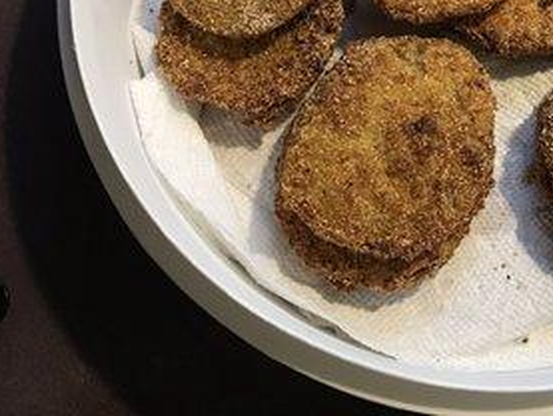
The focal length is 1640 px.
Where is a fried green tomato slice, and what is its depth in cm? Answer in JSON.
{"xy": [388, 157], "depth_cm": 52.9}
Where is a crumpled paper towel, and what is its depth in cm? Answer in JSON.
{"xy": [514, 229], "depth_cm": 54.6}
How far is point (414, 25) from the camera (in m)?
0.549
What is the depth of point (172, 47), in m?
0.542
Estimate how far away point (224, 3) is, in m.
0.532
